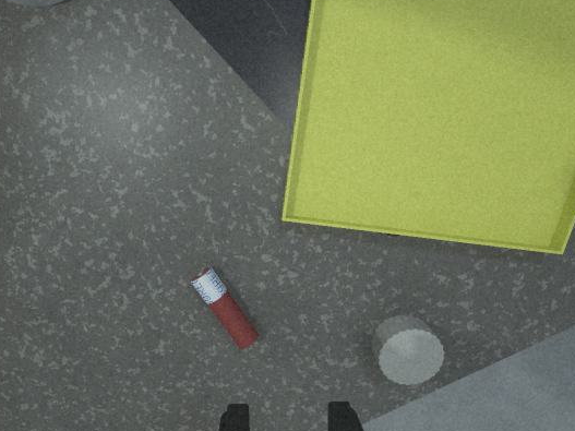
Is the target, the battery at (225, 308), left or right of where the fingers are? Reply in plain English.
Left, judging by the image.
Quick one: lateral offset from the jaws to the tray at (460, 106)? Answer in cm. Roughly is fine. Reply in plain English.
For the tray at (460, 106): 12 centimetres right.
Is the cap at (407, 349) within 5 centimetres of the gripper's line of approach? (yes/no)
no
Measure the sideways offset of point (97, 190) from the jaws. Answer in cm. Roughly is fine. Reply in plain English.
Roughly 13 centimetres left.
Please say distance from gripper finger tip until point (274, 15). Answer in cm. Roughly is fine. Reply in plain English.
It's 23 centimetres.
